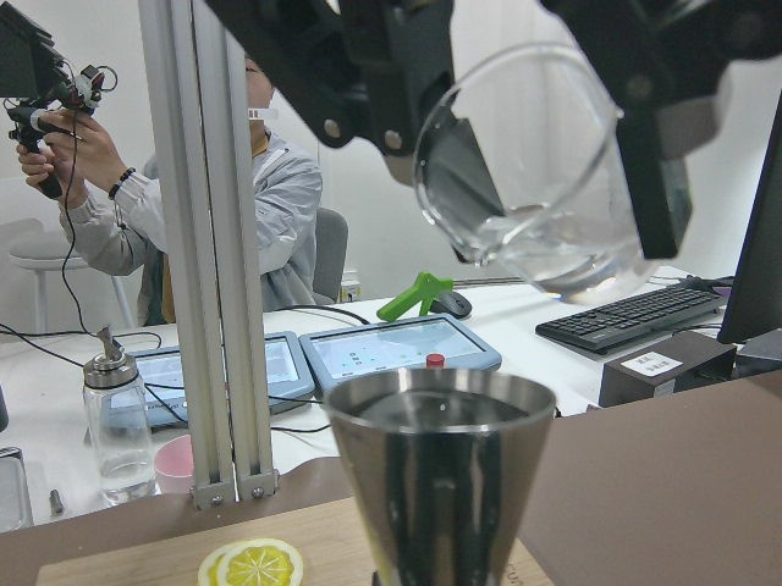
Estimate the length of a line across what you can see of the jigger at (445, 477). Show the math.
Real span ≈ 3.5 cm
Edge pixels: (348, 477), (533, 477)
Apparent span = 533 - 348 = 185 px
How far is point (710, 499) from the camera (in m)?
0.492
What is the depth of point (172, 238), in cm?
39.6
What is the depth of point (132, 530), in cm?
44.5
